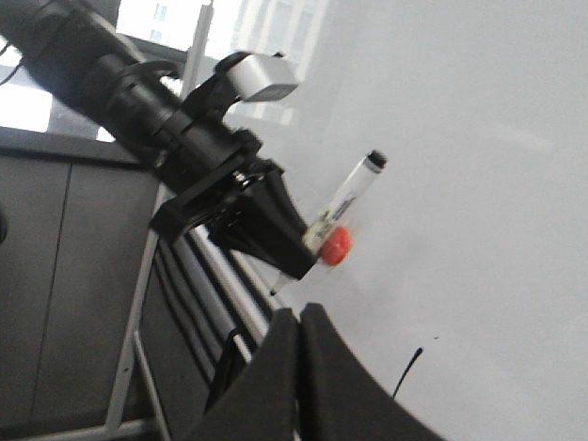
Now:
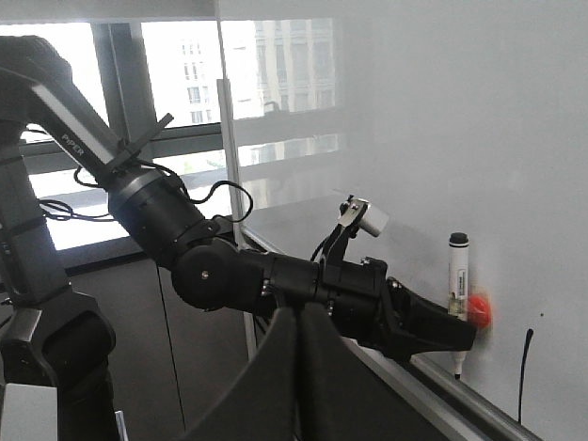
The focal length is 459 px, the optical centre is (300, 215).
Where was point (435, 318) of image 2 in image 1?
moved
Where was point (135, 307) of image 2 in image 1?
[28, 210]
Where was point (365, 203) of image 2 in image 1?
moved
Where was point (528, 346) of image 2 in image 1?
[412, 363]
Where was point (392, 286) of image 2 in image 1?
moved
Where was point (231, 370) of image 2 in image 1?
[112, 305]
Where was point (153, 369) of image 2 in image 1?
[28, 279]
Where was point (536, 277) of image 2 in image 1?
[445, 302]
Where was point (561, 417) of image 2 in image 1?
hidden
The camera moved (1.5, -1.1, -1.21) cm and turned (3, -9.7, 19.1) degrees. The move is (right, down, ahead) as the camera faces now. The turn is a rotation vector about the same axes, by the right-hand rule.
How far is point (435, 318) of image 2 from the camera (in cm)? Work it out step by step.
Match in image 1: it moved, so can't triangulate
Depth by eye ≈ 38.2 cm
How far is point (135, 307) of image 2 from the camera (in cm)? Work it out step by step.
Match in image 1: (28, 210)
Lens distortion: small
With the camera's turn undone = (28, 210) rotated by (-3, 9.7, -19.1) degrees = (138, 304)
Parallax in x = 138 - 135 = 3 px, too small to triangulate
Depth by eye ≈ 99.7 cm
